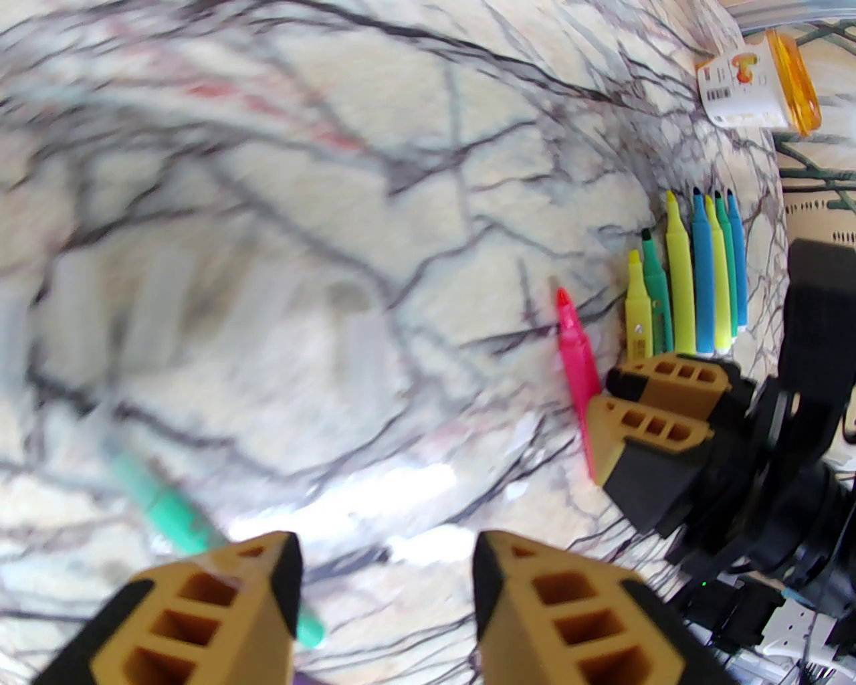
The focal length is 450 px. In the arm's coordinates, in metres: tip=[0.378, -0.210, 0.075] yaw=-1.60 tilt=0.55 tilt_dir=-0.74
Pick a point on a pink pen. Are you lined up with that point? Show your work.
Pink pen: at (575, 346)
Where the gripper would land: (295, 446)
Offset right in the picture ≈ 0.126 m
Offset up in the picture ≈ 0.032 m
Picture right, in the arm's axes = (cos(yaw), sin(yaw)) = (cos(-1.60), sin(-1.60)) = (-0.029, -1.000)
Picture up, in the arm's axes = (-sin(yaw), cos(yaw)) = (1.000, -0.029)
Move = offset right × picture right + offset up × picture up = 0.126 × (-0.029, -1.000) + 0.032 × (1.000, -0.029) = (0.028, -0.127) m
New position = tip + move = (0.378, -0.210) + (0.028, -0.127) = (0.406, -0.337) m
Distance to move = √(0.028² + (-0.127)²) = 0.130 m
Lined up (within 0.02 m)? 0.130 ≥ 0.02, so no
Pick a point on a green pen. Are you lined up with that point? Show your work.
Green pen: at (720, 203)
Where the gripper would land: (295, 446)
Offset right in the picture ≈ 0.310 m
Offset up in the picture ≈ 0.133 m
Picture right, in the arm's axes = (cos(yaw), sin(yaw)) = (cos(-1.60), sin(-1.60)) = (-0.029, -1.000)
Picture up, in the arm's axes = (-sin(yaw), cos(yaw)) = (1.000, -0.029)
Move = offset right × picture right + offset up × picture up = 0.310 × (-0.029, -1.000) + 0.133 × (1.000, -0.029) = (0.124, -0.314) m
New position = tip + move = (0.378, -0.210) + (0.124, -0.314) = (0.502, -0.524) m
Distance to move = √(0.124² + (-0.314)²) = 0.338 m
Lined up (within 0.02 m)? 0.338 ≥ 0.02, so no
